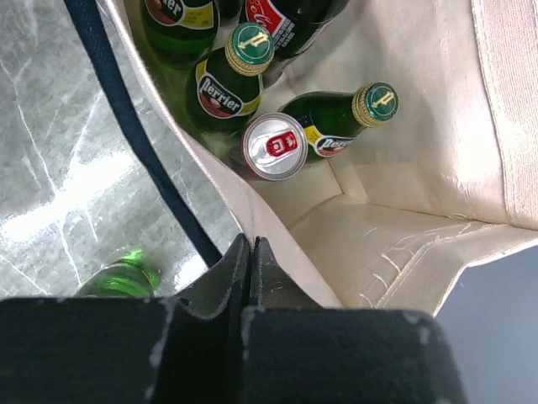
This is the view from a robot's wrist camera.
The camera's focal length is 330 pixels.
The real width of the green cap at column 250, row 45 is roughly 26 millimetres.
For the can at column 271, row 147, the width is 52 millimetres.
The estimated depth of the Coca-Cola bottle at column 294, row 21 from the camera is 212 millimetres.
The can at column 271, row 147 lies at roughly 251 millimetres from the camera.
